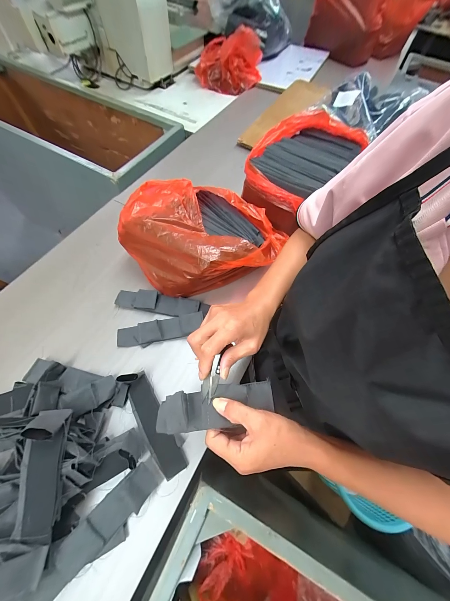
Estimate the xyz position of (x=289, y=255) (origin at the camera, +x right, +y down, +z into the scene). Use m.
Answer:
(0.103, -0.072, 0.349)

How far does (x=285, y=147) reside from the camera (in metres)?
0.536

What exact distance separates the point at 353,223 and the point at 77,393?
0.504m

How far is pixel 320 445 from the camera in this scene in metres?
0.222

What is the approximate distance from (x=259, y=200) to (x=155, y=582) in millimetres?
724

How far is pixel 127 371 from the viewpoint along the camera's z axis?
465 millimetres

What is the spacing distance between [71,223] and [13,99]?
1.278 metres

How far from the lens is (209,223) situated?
494 mm

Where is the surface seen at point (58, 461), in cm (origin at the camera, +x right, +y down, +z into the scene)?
(-24.4, 23.5, 32.2)

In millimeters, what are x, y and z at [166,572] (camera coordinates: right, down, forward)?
(-91, 424, 343)

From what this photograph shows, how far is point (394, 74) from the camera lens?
1272 millimetres

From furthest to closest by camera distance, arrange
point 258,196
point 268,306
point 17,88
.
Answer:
point 17,88 > point 258,196 > point 268,306

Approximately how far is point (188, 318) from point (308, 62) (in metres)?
1.434

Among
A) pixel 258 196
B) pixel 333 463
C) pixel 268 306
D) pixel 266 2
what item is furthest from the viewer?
pixel 266 2

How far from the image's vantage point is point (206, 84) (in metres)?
1.029

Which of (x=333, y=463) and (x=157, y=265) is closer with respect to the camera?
(x=333, y=463)

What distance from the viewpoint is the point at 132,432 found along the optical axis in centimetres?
38.5

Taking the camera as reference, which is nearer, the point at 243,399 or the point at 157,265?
the point at 243,399

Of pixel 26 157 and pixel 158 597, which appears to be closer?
pixel 158 597

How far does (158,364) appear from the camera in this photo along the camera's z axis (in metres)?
0.477

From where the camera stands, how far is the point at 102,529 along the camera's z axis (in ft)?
1.108

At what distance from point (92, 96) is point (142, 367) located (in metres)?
1.507

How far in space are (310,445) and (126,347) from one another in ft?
1.348
